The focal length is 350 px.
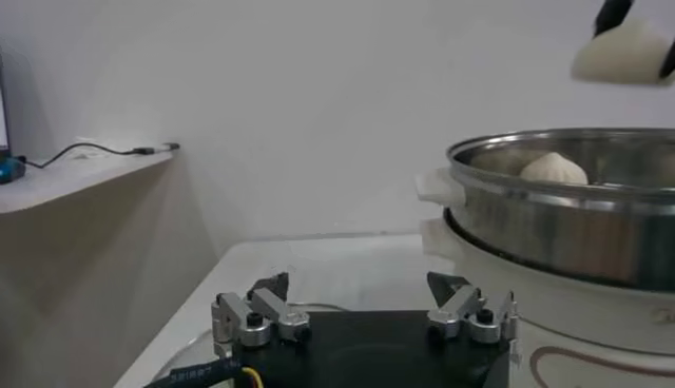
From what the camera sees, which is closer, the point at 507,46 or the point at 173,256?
the point at 507,46

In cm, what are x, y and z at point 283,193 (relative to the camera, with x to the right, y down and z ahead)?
(-11.8, -0.8, 71.1)

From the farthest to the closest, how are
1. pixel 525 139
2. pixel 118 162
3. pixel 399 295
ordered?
1. pixel 118 162
2. pixel 399 295
3. pixel 525 139

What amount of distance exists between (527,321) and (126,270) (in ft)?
2.656

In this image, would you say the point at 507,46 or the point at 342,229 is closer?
the point at 507,46

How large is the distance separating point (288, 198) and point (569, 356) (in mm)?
540

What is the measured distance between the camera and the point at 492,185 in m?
0.290

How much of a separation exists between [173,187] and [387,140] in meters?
0.451

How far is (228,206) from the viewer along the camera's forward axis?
2.382 ft

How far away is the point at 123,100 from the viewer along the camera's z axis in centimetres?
67.9

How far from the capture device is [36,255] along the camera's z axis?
30.68 inches

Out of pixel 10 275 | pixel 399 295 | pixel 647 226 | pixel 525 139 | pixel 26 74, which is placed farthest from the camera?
pixel 10 275

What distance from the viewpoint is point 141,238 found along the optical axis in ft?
2.480

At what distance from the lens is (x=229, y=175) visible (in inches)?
27.85

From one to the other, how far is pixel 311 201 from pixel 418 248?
9.09 inches

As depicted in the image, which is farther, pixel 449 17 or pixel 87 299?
pixel 87 299

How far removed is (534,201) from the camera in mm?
262

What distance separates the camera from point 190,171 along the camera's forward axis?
70.9cm

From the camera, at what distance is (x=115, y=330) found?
0.825 m

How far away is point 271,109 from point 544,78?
1.646ft

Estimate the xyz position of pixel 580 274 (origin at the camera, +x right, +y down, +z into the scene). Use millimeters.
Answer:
(178, 57, 255)

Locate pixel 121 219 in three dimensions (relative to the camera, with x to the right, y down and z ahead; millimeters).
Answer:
(-475, 49, 746)

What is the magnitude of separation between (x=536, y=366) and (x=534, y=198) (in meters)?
0.152
